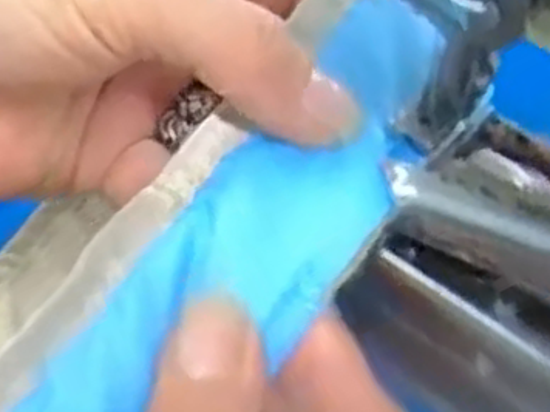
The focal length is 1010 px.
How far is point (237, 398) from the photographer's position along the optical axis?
20.5cm

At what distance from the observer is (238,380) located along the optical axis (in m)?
0.208

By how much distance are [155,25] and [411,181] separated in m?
0.065

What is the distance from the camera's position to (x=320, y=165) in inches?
9.32

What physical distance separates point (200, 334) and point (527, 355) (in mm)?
73

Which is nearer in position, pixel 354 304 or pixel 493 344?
pixel 493 344

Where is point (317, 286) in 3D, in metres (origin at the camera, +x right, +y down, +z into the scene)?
(0.009, 0.018, 0.222)

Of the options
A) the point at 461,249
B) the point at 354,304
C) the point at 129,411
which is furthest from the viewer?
the point at 354,304

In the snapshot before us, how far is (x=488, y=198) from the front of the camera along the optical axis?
219 millimetres

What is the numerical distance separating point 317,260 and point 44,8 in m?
0.079

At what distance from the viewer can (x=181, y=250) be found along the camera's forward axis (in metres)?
0.225

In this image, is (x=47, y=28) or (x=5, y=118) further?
(x=5, y=118)

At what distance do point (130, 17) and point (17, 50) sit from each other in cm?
2.6

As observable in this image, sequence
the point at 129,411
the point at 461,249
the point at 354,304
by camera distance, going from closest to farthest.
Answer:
the point at 129,411 < the point at 461,249 < the point at 354,304

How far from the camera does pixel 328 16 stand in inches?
10.08

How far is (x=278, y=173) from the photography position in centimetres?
23.6

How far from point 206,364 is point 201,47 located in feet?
0.225

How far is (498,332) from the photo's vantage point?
0.228 metres

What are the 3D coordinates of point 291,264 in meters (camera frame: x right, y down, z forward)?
(0.004, 0.013, 0.224)

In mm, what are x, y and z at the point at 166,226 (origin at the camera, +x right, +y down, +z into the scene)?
(-25, 4, 226)

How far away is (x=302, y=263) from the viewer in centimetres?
22.4

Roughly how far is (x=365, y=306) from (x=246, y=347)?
0.051m

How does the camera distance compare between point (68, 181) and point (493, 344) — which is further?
point (68, 181)
